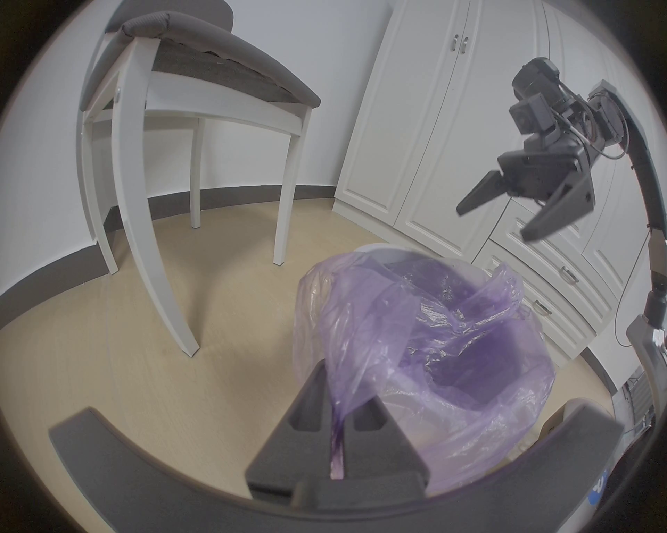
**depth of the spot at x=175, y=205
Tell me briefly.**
About 55.7 cm from the camera.

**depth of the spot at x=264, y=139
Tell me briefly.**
About 70.6 cm from the camera.

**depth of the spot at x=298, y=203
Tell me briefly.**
About 103.6 cm from the camera.

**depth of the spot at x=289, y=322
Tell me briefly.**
About 38.0 cm from the camera.

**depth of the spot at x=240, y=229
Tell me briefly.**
About 62.7 cm from the camera.

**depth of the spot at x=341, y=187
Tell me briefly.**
About 95.3 cm from the camera.

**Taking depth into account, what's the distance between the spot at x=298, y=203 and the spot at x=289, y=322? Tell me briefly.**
I get 83.3 cm.

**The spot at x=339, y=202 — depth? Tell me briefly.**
I'd estimate 100.6 cm.

